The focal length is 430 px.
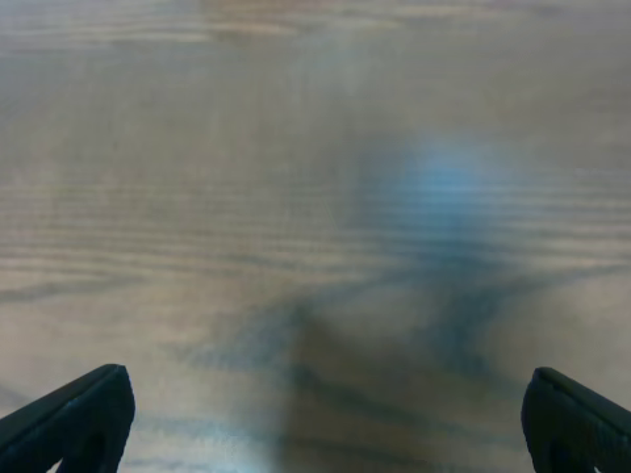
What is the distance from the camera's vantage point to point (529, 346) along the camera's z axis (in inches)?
7.52

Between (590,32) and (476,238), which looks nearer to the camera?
(476,238)

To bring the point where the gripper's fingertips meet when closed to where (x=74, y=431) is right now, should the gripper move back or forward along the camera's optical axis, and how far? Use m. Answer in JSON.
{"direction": "back", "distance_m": 0.019}

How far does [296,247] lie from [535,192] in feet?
0.427

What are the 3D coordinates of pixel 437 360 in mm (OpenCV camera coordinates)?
(55, 57, 193)

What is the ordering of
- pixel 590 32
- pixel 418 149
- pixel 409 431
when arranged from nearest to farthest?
pixel 409 431 → pixel 418 149 → pixel 590 32

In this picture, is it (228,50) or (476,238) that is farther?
(228,50)

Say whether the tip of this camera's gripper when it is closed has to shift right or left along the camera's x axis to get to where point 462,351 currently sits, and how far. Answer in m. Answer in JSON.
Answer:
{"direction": "right", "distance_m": 0.066}

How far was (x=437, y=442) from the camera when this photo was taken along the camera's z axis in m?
0.179

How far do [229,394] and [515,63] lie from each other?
9.98 inches

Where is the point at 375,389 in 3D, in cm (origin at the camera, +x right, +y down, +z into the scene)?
(2.7, 6.9, 19.1)

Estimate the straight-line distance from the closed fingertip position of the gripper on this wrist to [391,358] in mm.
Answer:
108

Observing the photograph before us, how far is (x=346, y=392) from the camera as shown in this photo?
19.2 cm

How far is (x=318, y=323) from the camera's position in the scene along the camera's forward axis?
0.206m

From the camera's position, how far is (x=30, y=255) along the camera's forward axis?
24.1cm

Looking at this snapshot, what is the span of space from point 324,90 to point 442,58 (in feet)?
0.258

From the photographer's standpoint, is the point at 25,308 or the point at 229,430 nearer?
the point at 229,430

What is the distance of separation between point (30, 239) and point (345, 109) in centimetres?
19.8

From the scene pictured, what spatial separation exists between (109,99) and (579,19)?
315mm

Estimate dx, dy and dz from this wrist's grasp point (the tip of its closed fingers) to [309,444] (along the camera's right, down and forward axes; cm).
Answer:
(-0.3, 5.6, 8.9)

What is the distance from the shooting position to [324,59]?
28.1cm

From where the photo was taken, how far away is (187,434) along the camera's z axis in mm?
192

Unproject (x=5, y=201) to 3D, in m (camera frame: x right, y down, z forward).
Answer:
(-0.187, -0.021, 0.259)

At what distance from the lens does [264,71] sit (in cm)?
28.2

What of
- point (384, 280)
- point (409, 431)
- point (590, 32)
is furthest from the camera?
point (590, 32)

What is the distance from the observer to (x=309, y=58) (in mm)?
283

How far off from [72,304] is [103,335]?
2.7cm
